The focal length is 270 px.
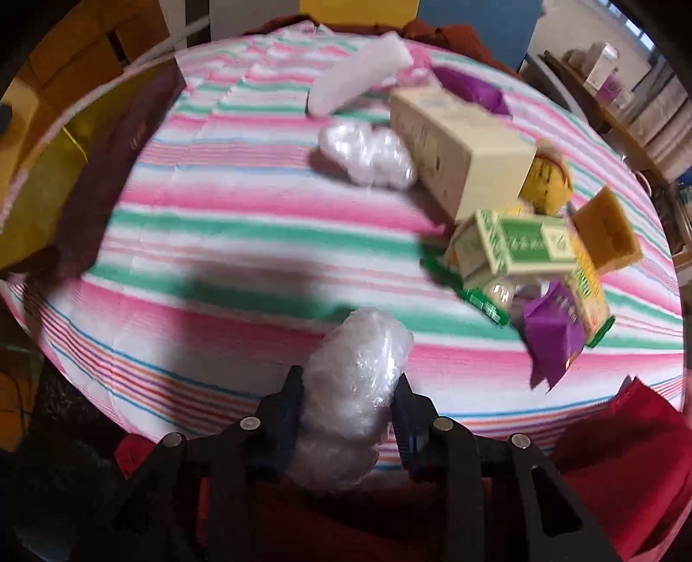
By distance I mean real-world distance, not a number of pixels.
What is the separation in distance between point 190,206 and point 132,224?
5.4 cm

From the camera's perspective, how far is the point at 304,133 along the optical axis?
0.179 m

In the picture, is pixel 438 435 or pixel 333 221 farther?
pixel 333 221

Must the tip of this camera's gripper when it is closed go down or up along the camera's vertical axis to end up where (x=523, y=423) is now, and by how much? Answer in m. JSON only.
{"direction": "down", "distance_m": 0.039}

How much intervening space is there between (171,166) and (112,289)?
0.111 m

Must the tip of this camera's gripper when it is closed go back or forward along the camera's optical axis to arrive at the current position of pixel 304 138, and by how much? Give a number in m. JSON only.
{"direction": "forward", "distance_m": 0.048}

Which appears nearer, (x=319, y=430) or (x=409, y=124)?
(x=319, y=430)

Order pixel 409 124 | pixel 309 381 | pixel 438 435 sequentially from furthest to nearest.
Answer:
pixel 409 124
pixel 309 381
pixel 438 435

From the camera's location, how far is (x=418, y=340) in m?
0.142

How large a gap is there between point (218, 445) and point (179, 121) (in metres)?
0.282

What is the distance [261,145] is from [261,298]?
0.124 metres

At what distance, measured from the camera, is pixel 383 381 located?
0.104 meters

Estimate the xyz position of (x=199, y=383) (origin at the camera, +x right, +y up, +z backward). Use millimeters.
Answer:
(-81, -45, -133)

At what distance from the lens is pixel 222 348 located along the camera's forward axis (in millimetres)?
138

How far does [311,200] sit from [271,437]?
0.460 feet

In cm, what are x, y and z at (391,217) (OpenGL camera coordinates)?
(3.1, 5.5, -16.2)

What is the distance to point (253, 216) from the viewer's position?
160mm

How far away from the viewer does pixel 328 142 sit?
0.146 meters

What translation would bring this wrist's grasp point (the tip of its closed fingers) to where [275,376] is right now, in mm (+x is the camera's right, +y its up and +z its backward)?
(-36, -2, -5)

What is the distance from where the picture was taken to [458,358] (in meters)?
0.139

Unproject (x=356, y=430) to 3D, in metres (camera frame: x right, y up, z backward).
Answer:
(0.006, -0.049, -0.096)

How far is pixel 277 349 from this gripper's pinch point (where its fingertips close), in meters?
0.038

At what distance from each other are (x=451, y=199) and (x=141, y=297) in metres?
0.211

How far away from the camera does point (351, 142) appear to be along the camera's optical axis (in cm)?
14.5

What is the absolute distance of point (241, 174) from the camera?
6.58 inches

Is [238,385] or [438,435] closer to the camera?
[438,435]

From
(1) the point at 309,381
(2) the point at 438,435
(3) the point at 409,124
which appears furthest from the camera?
(3) the point at 409,124
